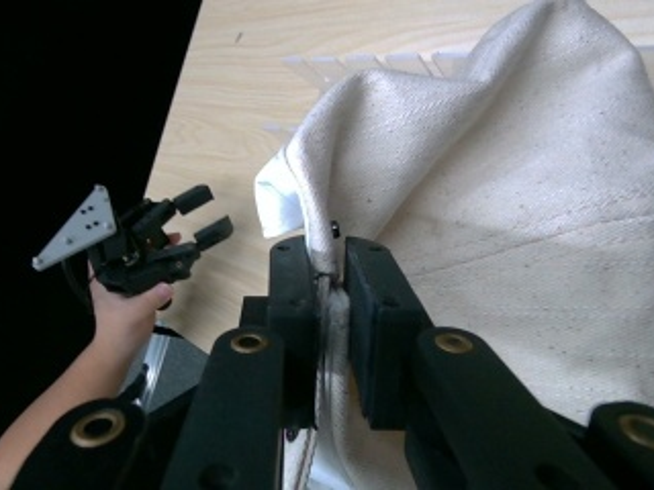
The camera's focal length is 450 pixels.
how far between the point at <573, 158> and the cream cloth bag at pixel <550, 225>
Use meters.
0.027 m or so.
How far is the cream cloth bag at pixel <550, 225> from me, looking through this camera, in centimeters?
The cream cloth bag at pixel <550, 225> sits about 17.8 cm away.
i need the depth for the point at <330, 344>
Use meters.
Approximately 0.096 m.
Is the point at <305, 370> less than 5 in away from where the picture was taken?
yes
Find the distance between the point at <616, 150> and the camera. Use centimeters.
Maybe 17.5 cm.
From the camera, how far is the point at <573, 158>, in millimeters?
Estimated at 177 mm.
